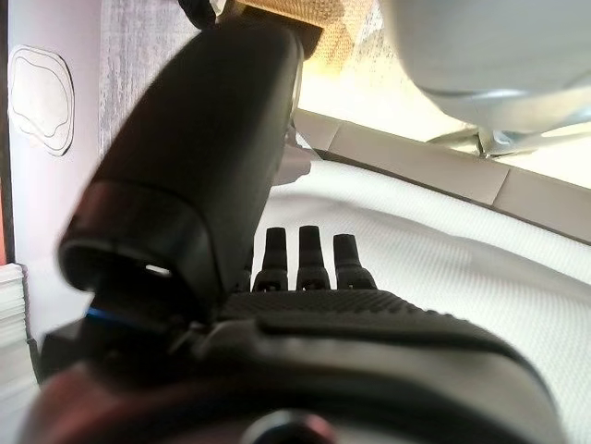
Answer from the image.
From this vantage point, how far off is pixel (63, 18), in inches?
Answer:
about 57.3 in
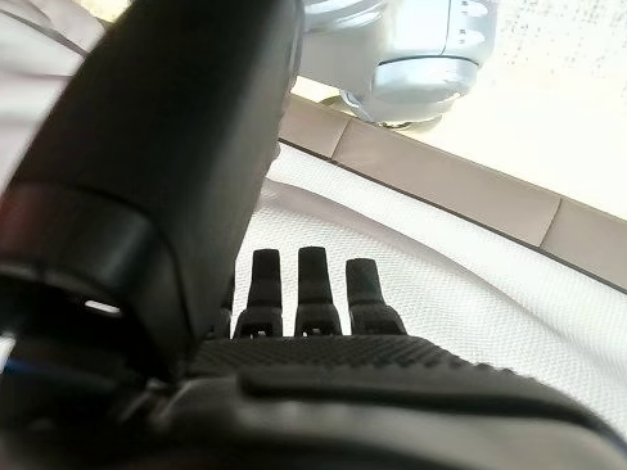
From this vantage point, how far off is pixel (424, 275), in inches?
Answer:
about 13.8 in
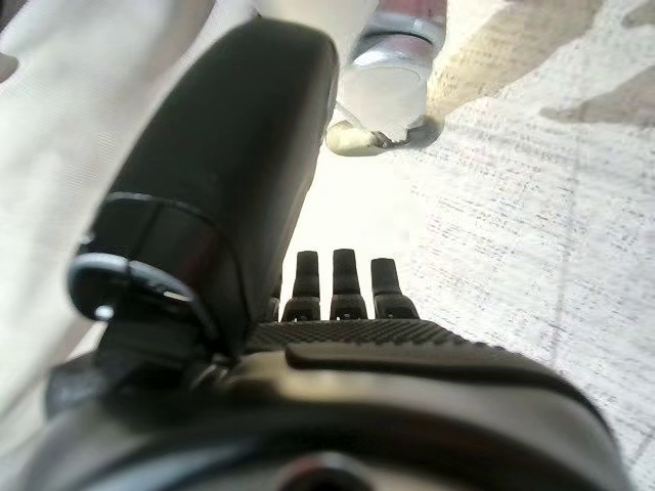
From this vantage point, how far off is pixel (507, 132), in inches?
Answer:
about 19.8 in
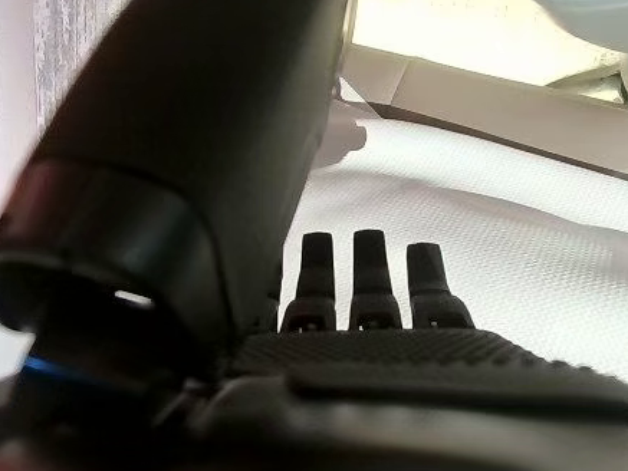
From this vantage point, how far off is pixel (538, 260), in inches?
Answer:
about 12.2 in
